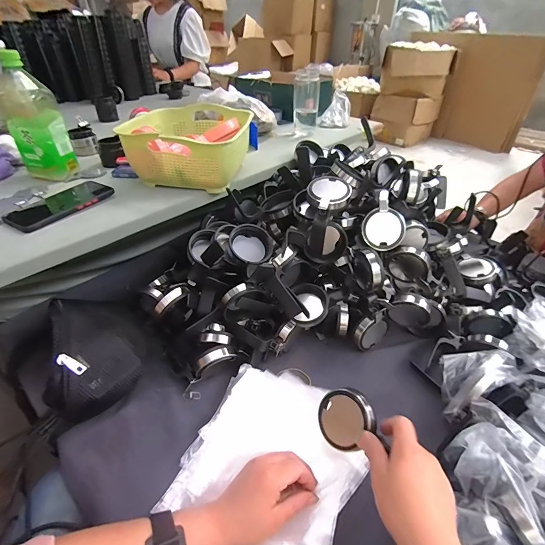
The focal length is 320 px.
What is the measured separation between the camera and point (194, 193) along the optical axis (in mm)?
614

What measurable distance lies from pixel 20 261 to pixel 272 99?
86.4 centimetres

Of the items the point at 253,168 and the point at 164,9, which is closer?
the point at 253,168

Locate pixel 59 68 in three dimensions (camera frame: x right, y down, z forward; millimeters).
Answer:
(-925, -886, 1405)

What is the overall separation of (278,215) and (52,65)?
1.527 metres

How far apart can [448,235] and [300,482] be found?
48.3 centimetres

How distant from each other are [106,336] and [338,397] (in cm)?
35.2

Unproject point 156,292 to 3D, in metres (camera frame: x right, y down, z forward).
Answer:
(-0.198, 0.035, 0.550)

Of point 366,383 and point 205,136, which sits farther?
point 205,136

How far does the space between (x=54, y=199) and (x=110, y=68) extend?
3.176 feet

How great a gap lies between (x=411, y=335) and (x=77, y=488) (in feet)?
1.802

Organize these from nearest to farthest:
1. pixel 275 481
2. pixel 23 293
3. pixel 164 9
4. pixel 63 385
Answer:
1. pixel 275 481
2. pixel 63 385
3. pixel 23 293
4. pixel 164 9

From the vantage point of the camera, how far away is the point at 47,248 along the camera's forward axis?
467mm

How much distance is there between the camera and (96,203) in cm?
57.0

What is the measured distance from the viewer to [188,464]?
407mm

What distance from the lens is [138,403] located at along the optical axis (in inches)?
18.70

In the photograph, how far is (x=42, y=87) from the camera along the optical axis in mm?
601

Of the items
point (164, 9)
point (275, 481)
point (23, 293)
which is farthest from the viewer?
point (164, 9)

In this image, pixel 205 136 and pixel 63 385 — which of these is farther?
pixel 205 136

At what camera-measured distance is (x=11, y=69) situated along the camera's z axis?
22.92 inches

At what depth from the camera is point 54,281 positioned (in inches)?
24.80

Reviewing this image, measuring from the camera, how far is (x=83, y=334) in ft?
1.533

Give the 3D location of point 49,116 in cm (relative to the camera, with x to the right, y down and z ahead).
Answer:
(-44.3, -31.0, 64.1)
